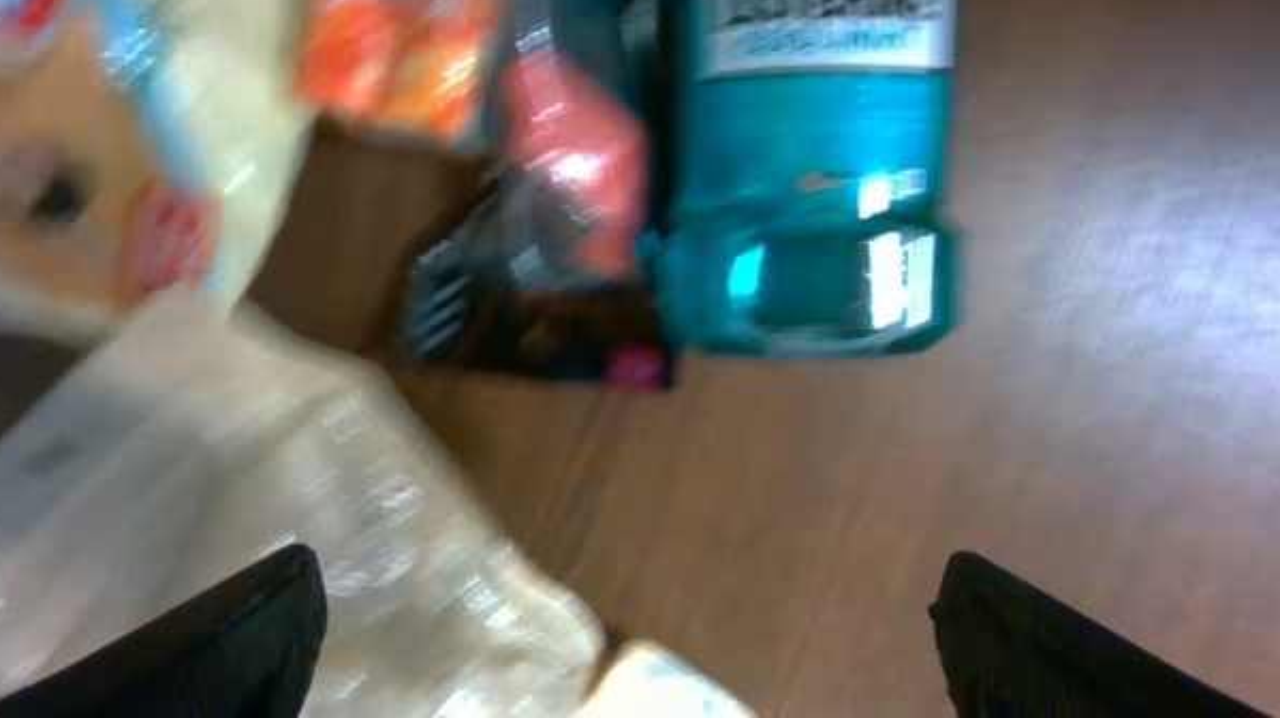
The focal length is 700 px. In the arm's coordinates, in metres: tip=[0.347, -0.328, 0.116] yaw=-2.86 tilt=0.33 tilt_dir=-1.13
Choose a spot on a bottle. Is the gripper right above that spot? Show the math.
Bottle: pixel (808, 251)
Spot straight below the gripper: (651, 402)
Offset right in the picture: about 0.041 m
Offset up in the picture: about 0.047 m
Picture right, in the arm's axes = (cos(yaw), sin(yaw)) = (cos(-2.86), sin(-2.86)) = (-0.961, -0.278)
Picture up, in the arm's axes = (-sin(yaw), cos(yaw)) = (0.278, -0.961)
Move = offset right * picture right + offset up * picture up = 0.041 * (-0.961, -0.278) + 0.047 * (0.278, -0.961) = (-0.026, -0.057) m
Goal = tip + move = (0.347, -0.328) + (-0.026, -0.057) = (0.321, -0.385) m
Distance to move = sqrt((-0.026)^2 + (-0.057)^2) = 0.063 m
Lined up (within 0.02 m)? 0.063 >= 0.02, so no
